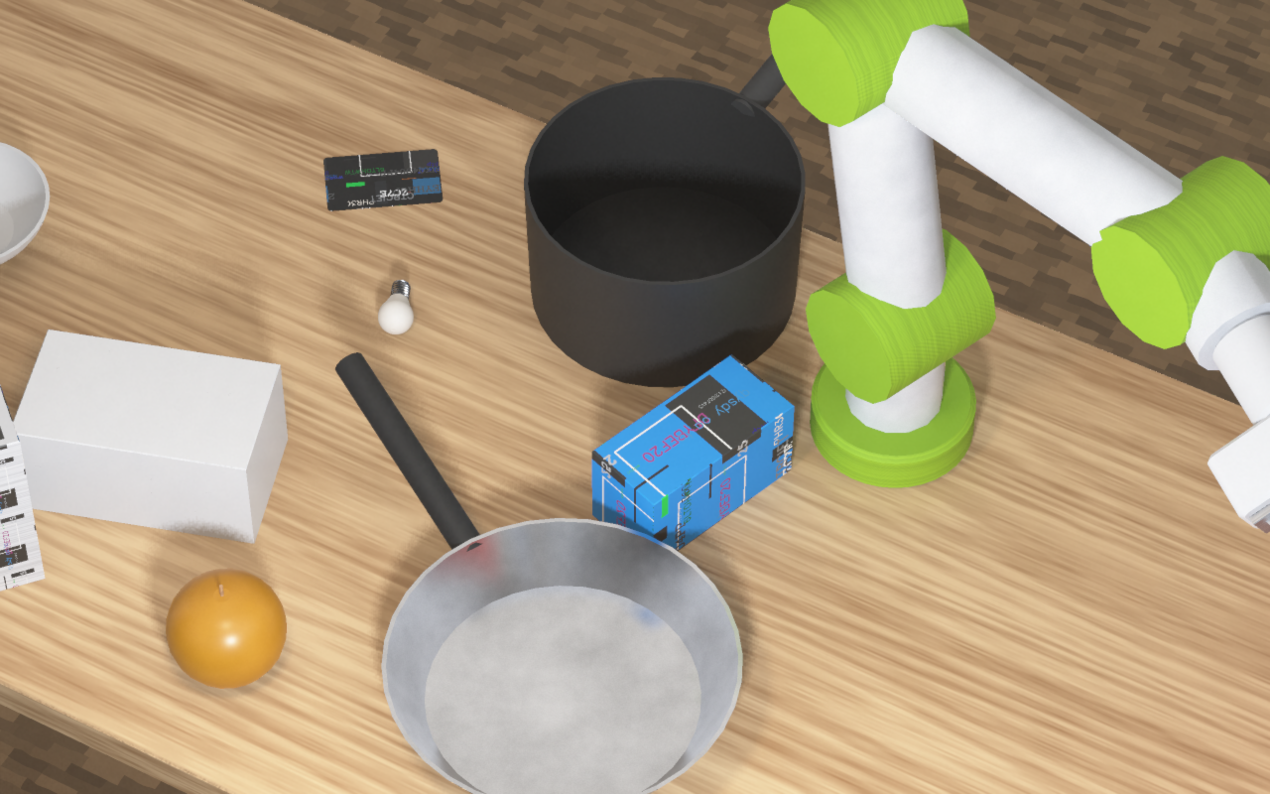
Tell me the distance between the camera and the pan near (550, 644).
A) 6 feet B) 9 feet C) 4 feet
B)
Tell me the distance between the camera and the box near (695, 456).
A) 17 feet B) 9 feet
B)
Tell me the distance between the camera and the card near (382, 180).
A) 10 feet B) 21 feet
A)
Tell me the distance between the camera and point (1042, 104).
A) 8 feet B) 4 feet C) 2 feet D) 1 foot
A)
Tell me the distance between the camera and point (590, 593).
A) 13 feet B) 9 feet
B)
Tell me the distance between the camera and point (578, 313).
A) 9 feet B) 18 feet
A)
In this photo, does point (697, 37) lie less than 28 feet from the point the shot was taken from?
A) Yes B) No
A)
